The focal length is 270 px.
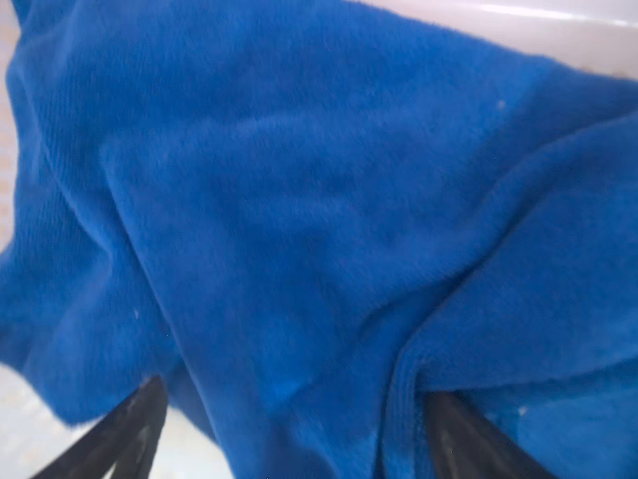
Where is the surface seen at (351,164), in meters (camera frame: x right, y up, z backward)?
(0.011, 0.024, -0.094)

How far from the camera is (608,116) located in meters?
0.090

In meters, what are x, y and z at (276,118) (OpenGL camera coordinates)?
(-0.016, 0.040, -0.093)

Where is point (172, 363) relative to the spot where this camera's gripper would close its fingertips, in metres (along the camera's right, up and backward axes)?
(-0.047, 0.005, -0.006)

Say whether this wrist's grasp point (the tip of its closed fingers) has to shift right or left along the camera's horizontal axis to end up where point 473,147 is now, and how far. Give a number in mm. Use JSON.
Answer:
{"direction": "right", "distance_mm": 60}

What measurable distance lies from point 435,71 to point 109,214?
0.128 meters

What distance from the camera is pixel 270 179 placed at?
0.093m

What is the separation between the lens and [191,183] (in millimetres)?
93

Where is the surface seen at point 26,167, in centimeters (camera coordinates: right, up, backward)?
(-12.6, 2.9, -10.2)

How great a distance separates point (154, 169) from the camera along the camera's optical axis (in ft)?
0.304

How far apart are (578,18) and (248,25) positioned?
10.3cm

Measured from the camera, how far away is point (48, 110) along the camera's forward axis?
8.8cm

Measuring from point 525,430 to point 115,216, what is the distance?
15.8 centimetres

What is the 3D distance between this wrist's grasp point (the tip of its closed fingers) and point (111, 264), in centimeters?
8.2

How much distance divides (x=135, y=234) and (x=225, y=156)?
0.043 m

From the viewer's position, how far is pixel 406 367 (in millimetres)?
84

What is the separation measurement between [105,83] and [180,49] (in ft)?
0.098

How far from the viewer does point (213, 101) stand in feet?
0.309

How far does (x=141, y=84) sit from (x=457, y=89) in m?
0.110

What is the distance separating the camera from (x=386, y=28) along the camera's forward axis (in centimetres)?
9.1

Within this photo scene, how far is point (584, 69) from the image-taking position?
91 millimetres

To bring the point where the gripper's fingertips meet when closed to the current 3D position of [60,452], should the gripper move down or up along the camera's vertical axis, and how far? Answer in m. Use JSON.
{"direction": "down", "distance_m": 0.065}
